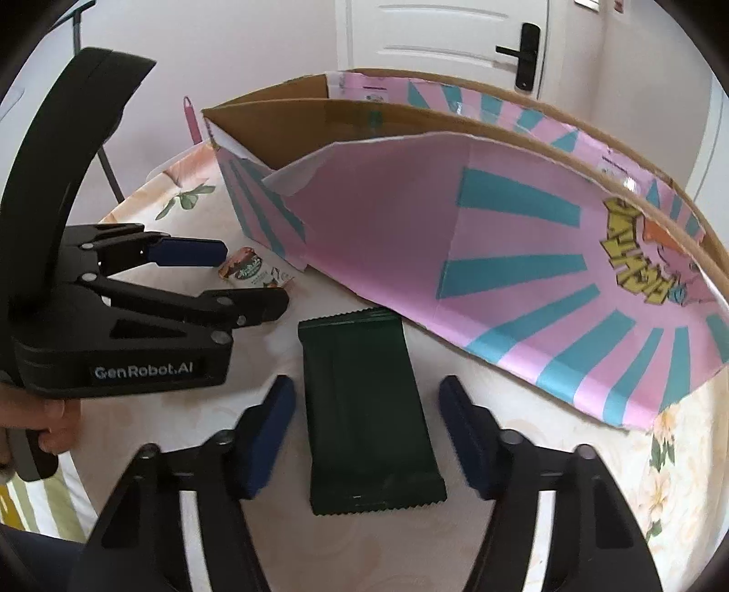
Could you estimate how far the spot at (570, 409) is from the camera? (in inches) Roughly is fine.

about 4 inches

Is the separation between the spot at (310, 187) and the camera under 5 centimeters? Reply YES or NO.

NO

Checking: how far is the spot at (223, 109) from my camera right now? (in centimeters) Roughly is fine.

about 11 centimeters

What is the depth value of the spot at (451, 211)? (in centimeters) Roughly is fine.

about 8 centimeters

